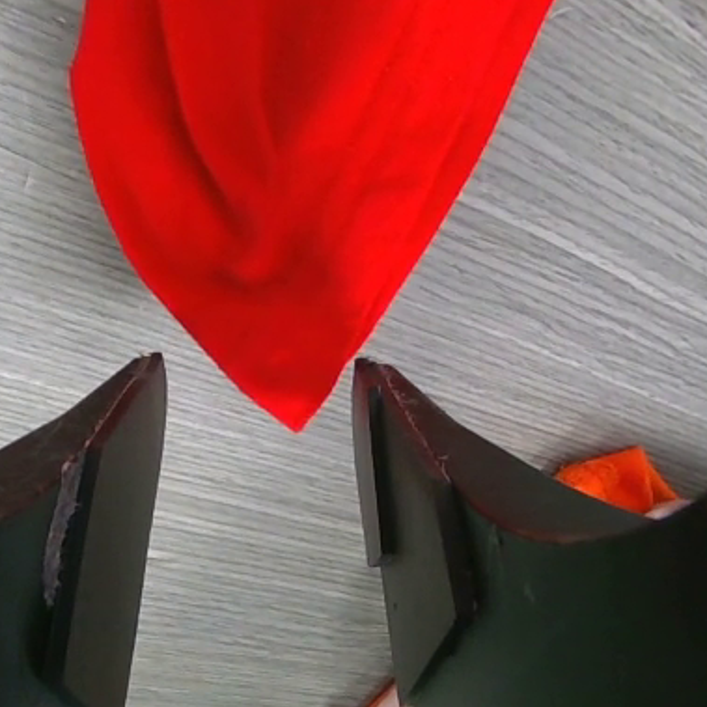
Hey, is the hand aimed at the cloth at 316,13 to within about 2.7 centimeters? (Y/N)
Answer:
N
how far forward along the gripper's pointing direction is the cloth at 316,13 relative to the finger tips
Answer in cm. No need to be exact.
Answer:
5
